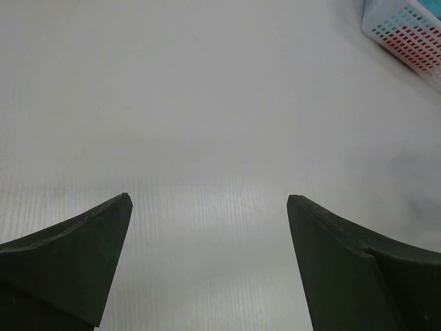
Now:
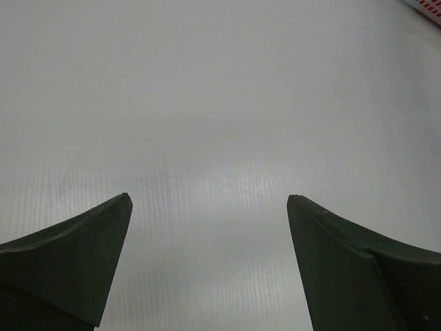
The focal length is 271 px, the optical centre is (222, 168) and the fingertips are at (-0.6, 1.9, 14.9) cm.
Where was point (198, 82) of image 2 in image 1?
[188, 98]
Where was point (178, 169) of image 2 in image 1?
[167, 177]
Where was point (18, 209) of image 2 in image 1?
[12, 211]
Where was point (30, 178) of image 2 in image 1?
[25, 182]
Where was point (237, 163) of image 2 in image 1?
[223, 174]
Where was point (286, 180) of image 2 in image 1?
[267, 190]
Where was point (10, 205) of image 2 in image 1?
[4, 207]
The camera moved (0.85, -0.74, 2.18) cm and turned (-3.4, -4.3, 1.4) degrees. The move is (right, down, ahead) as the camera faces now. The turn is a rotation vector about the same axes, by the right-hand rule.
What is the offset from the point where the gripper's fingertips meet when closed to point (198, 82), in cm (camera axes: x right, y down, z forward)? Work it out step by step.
In image 1: (188, 98)
Lens distortion: small
Corrected for the turn = (188, 98) rotated by (3.4, 4.3, -1.4) degrees = (206, 82)
Parallax in x = 206 - 198 = 8 px, too small to triangulate
Depth by eye ≈ 30.7 cm
Right of the camera = (x - centre x) × depth / focal length = (198 - 222) × 30.7 / 271 = -2.7 cm
Down from the camera = (y - centre y) × depth / focal length = (82 - 168) × 30.7 / 271 = -9.7 cm
Offset = (right, down, depth) - fingertips = (-2.7, -9.7, 30.7) - (-0.6, 1.9, 14.9) = (-2.1, -11.6, 15.8) cm
Would closing now pinch that exact spot? no
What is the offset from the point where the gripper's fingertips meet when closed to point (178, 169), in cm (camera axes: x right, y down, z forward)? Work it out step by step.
In image 1: (167, 177)
Lens distortion: small, but there's too little parallax to triangulate reliably
Depth by eye ≈ 27.6 cm
Right of the camera = (x - centre x) × depth / focal length = (178 - 222) × 27.6 / 271 = -4.5 cm
Down from the camera = (y - centre y) × depth / focal length = (169 - 168) × 27.6 / 271 = 0.1 cm
Offset = (right, down, depth) - fingertips = (-4.5, 0.1, 27.6) - (-0.6, 1.9, 14.9) = (-3.9, -1.8, 12.7) cm
Would closing now pinch that exact spot? no
